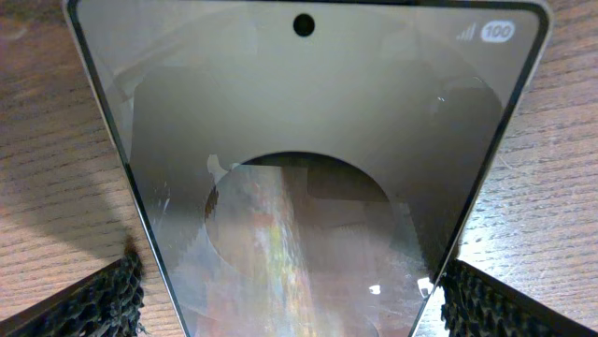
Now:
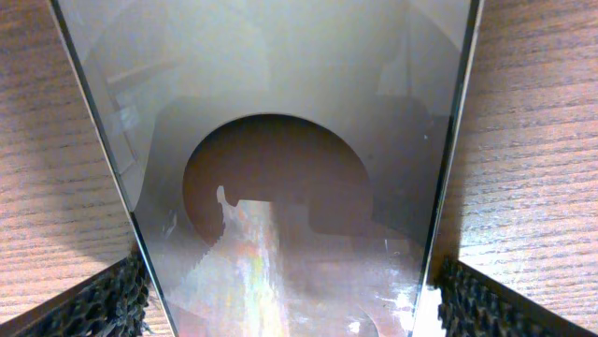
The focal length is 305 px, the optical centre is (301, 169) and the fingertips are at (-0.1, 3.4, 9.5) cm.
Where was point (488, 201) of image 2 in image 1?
[514, 212]
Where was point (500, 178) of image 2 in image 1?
[527, 191]
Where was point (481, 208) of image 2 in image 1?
[507, 219]
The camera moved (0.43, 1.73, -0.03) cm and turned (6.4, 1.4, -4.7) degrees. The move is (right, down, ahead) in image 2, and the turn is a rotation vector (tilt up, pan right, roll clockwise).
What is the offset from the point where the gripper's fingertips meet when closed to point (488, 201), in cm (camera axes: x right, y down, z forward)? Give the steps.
In image 1: (514, 212)
Lens distortion: small
Corrected for the turn = (514, 212) rotated by (-6.4, -1.4, 4.7) degrees = (503, 264)
Shift in y = 264 - 201 = 63 px
Pixels from centre = 264 - 169 = 95 px
Depth = (focal length * move down - pixels from centre * move ahead) / shift = (305 * 1.73 - 95 * (-0.03)) / 63 = (527.65 - (-2.85)) / 63 = 530.5 / 63 = 8.4 cm
Right of the camera = (x - centre x) * depth / focal length = (488 - 301) * 8.4 / 305 = 5.2 cm
Down from the camera = (y - centre y) * depth / focal length = (201 - 169) * 8.4 / 305 = 0.9 cm
From the fingertips = (right, down, depth) - fingertips = (5.2, 0.9, 8.4) - (-0.1, 3.4, 9.5) = (5.3, -2.5, -1.1) cm
Between the fingers? no
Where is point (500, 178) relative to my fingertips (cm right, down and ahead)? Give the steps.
In image 1: (527, 191)
Lens distortion: small
Corrected for the turn = (527, 191) rotated by (-6.4, -1.4, 4.7) degrees = (516, 243)
Shift in y = 243 - 178 = 65 px
Pixels from centre = 243 - 169 = 74 px
Depth = (focal length * move down - pixels from centre * move ahead) / shift = (305 * 1.73 - 74 * (-0.03)) / 65 = (527.65 - (-2.22)) / 65 = 529.87 / 65 = 8.2 cm
Right of the camera = (x - centre x) * depth / focal length = (500 - 301) * 8.2 / 305 = 5.4 cm
Down from the camera = (y - centre y) * depth / focal length = (178 - 169) * 8.2 / 305 = 0.2 cm
From the fingertips = (right, down, depth) - fingertips = (5.4, 0.2, 8.2) - (-0.1, 3.4, 9.5) = (5.5, -3.2, -1.3) cm
Between the fingers? no
